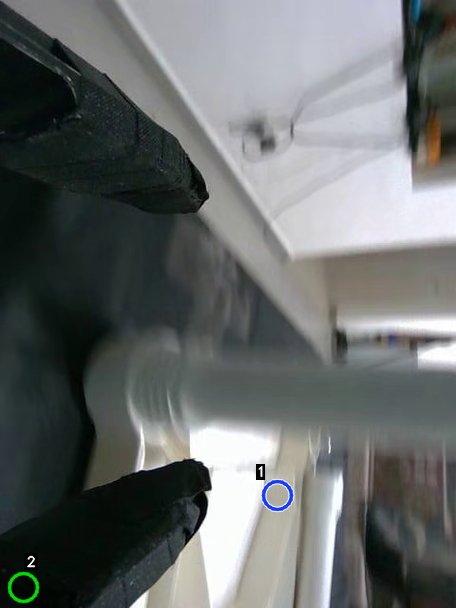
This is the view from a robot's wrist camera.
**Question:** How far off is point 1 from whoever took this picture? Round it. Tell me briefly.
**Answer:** About 0.41 meters from the camera.

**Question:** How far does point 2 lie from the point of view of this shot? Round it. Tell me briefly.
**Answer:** Approximately 0.06 meters.

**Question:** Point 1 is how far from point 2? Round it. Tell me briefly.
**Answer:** About 0.39 meters.

